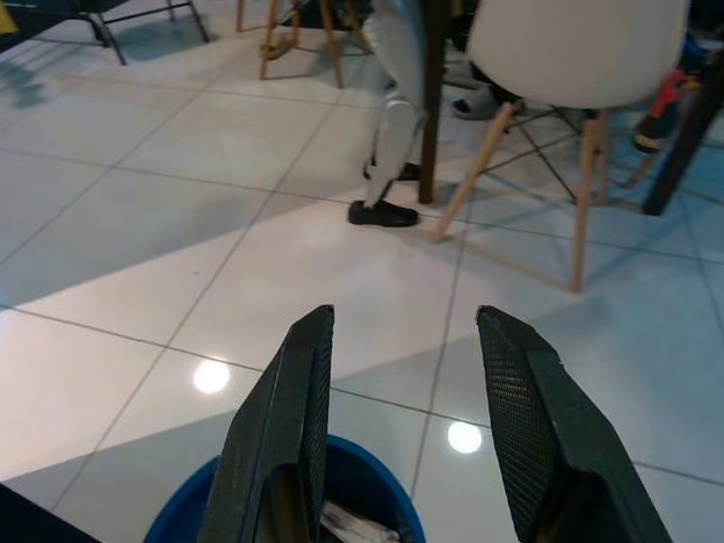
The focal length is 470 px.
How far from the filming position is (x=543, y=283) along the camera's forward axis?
1.025 meters

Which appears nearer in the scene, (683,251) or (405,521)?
(405,521)

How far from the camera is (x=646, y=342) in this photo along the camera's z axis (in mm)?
911

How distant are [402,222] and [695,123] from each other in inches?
25.85

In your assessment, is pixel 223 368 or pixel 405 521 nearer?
pixel 405 521

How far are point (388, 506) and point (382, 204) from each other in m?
0.779

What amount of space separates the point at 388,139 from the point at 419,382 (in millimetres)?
506

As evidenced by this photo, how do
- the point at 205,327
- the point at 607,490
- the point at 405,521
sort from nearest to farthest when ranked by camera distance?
the point at 607,490
the point at 405,521
the point at 205,327

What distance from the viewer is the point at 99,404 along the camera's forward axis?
0.888m

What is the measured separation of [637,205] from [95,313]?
1312mm

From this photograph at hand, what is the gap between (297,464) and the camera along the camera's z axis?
0.222ft

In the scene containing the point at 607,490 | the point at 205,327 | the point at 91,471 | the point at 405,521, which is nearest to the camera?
the point at 607,490

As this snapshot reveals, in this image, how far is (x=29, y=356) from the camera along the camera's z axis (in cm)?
96.8

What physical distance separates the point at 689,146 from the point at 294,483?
1.231m

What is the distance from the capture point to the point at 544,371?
7.8 centimetres

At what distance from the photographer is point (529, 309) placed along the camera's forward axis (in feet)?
3.214

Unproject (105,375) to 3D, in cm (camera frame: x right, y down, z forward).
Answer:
(-50.2, 20.3, 92.8)

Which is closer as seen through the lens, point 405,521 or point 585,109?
point 405,521

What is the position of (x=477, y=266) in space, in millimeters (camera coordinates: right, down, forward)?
(261, -12, 1071)

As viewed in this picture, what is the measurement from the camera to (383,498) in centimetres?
51.9

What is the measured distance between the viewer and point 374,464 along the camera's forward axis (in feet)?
1.689

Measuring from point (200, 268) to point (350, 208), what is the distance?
389 mm

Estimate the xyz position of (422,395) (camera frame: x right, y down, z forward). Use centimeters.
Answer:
(11.1, 22.5, 86.8)
